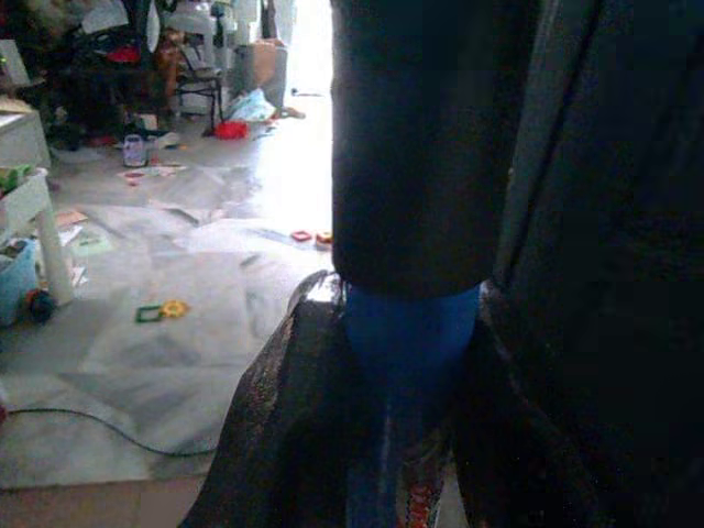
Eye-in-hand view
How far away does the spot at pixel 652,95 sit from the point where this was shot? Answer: ~573 mm
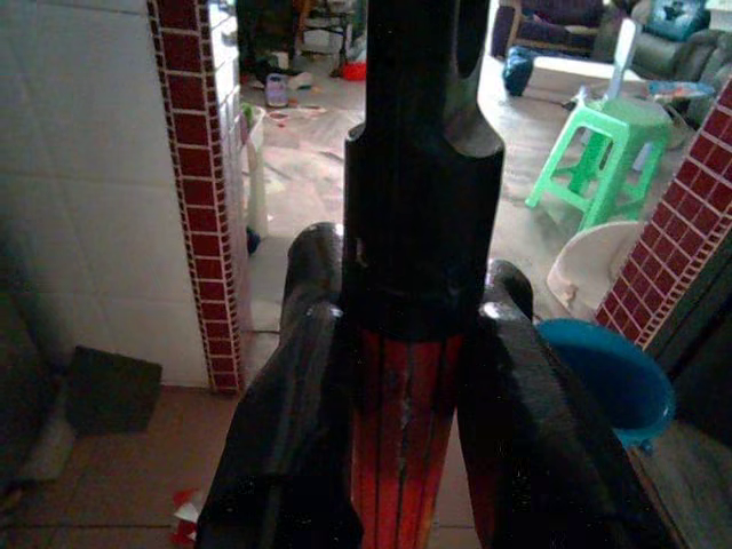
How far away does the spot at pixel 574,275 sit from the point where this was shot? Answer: ~1356 mm
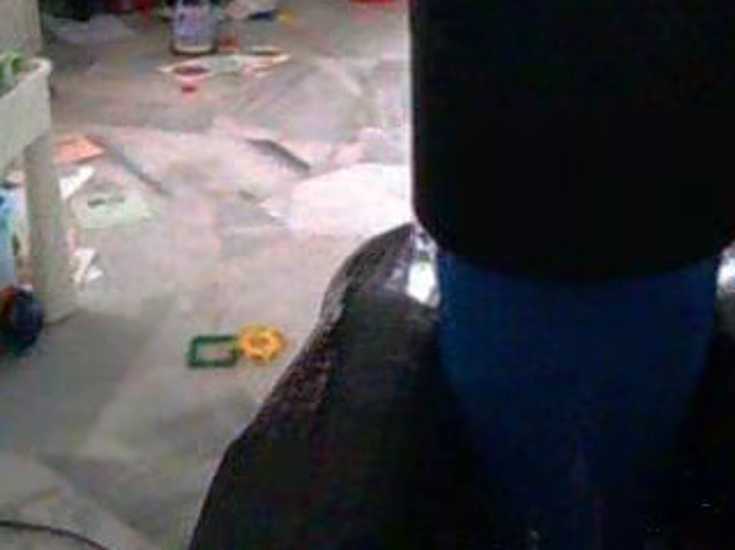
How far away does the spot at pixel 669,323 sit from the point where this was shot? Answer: ~63 mm
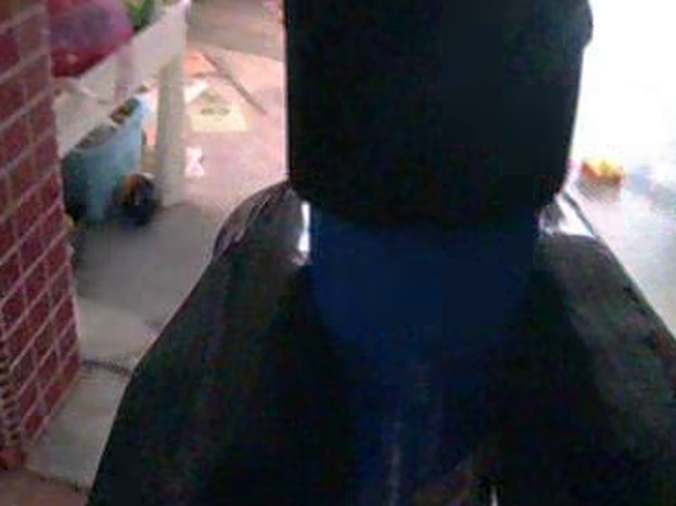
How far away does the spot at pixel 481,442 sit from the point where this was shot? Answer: ~78 mm
